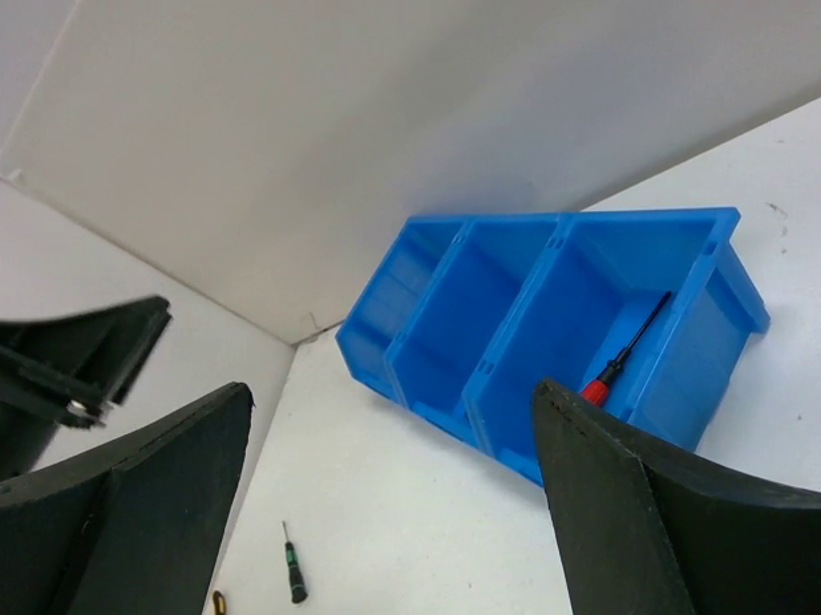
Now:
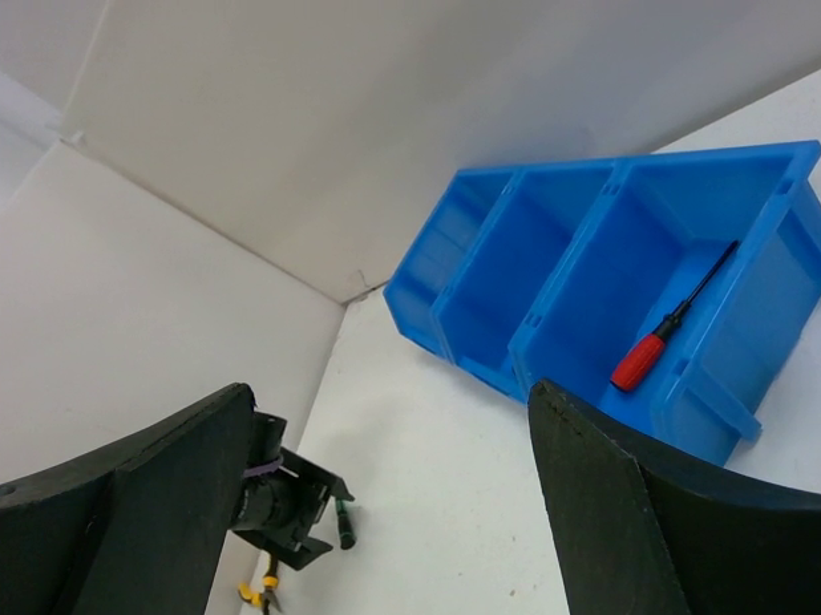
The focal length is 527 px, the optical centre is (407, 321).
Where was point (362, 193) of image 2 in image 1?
[314, 237]
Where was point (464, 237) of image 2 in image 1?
[416, 282]
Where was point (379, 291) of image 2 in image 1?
[330, 333]
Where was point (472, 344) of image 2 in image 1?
[425, 389]
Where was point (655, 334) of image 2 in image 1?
[599, 379]
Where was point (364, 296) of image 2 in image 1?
[314, 338]
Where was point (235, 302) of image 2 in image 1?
[181, 344]
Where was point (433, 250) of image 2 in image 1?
[386, 295]
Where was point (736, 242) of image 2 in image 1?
[670, 293]
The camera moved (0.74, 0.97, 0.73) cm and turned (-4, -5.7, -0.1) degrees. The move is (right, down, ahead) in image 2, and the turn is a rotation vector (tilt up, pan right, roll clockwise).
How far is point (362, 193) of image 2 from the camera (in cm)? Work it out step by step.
Same point in image 1: (314, 237)
Lens distortion: small
Corrected for the turn = (314, 237) rotated by (4, 5.7, 0.1) degrees = (367, 200)
Disparity in y = 200 - 193 = 7 px, too small to triangulate
Depth by eye: about 80.3 cm
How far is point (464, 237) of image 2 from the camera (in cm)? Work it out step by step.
Same point in image 1: (416, 282)
Lens distortion: small
Corrected for the turn = (416, 282) rotated by (4, 5.7, 0.1) degrees = (469, 244)
Disparity in y = 244 - 237 = 7 px, too small to triangulate
Depth by eye: about 73.1 cm
